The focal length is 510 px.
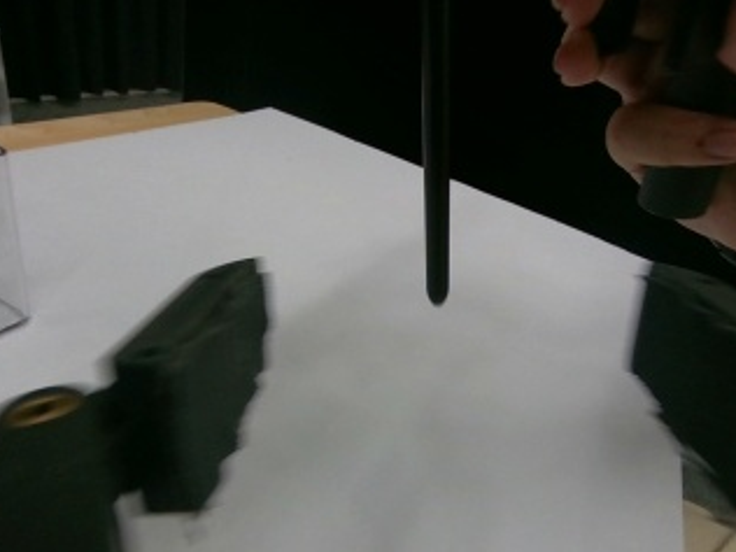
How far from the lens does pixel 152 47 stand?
93.34 inches

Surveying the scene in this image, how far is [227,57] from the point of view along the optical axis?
1.38m

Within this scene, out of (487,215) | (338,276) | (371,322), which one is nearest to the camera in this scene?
(371,322)

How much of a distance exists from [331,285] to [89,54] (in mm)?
2349

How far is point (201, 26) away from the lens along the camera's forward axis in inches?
53.30

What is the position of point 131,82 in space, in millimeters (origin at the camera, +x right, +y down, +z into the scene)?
(-1076, -884, 2380)

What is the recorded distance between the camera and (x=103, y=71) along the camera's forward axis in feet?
7.39

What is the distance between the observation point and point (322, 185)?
18.88 inches

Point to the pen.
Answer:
(436, 145)

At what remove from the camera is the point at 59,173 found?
39.2 centimetres

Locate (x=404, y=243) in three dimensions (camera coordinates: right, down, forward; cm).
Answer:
(3.0, -2.7, 41.5)

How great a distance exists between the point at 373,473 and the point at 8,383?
0.16 meters

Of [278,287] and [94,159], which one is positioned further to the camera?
[94,159]

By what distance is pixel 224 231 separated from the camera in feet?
1.21

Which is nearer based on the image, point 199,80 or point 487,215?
point 487,215

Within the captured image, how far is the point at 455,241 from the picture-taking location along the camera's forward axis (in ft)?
1.44

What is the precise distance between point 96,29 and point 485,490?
8.178ft

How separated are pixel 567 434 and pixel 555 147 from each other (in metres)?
0.68
